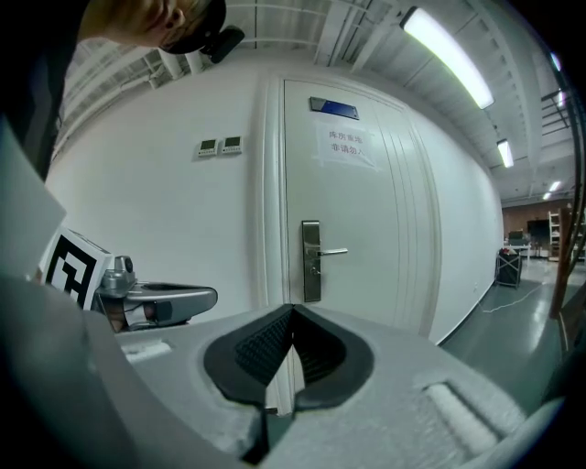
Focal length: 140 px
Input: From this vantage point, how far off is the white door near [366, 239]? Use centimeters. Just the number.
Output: 56.4
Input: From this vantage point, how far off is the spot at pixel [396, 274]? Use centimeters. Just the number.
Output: 58.2
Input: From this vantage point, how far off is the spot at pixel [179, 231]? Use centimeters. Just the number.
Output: 45.0
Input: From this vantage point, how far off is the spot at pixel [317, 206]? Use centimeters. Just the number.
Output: 53.8
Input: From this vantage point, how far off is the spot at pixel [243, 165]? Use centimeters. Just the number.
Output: 49.5
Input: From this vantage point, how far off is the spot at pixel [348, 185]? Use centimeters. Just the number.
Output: 56.0
